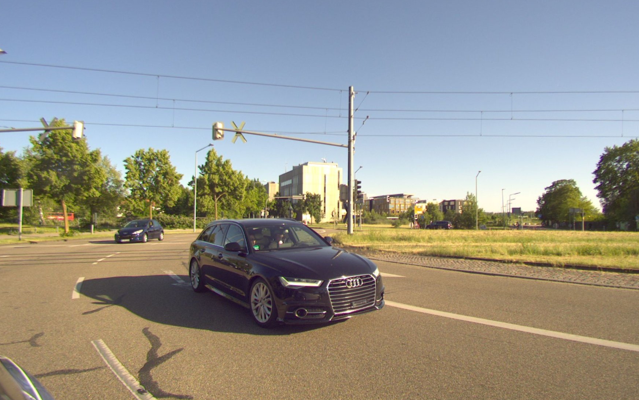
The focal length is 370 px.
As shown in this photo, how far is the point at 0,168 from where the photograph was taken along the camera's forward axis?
30.9m

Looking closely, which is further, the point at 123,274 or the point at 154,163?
the point at 154,163

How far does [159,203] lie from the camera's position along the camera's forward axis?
38.9 metres

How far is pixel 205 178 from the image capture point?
46039 millimetres

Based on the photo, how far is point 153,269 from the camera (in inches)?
419

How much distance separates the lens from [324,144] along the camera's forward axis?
20.7 m

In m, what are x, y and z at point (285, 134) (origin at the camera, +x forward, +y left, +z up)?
(20.38, 1.88, 3.50)

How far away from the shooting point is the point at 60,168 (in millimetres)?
29812

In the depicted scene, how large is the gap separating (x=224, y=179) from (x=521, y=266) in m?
41.9

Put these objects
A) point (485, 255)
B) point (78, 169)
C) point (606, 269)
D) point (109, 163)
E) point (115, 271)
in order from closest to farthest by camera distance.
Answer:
point (606, 269)
point (115, 271)
point (485, 255)
point (78, 169)
point (109, 163)

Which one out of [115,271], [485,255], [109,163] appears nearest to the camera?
[115,271]

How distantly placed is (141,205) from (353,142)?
2730 centimetres

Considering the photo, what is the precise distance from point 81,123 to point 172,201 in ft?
74.1

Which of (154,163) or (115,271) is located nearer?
(115,271)

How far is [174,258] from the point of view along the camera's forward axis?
13.5 m

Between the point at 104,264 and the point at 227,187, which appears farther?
the point at 227,187

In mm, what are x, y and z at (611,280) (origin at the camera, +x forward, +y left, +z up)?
(7673, -6173, -1644)

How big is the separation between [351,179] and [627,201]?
80.3 meters

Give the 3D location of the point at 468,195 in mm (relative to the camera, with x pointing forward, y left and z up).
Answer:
(73840, -30089, 937)

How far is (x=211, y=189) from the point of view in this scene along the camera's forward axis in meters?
49.4

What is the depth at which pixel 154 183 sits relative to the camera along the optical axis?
3884 cm

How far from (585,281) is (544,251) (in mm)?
5854

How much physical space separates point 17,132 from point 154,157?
23.4 meters
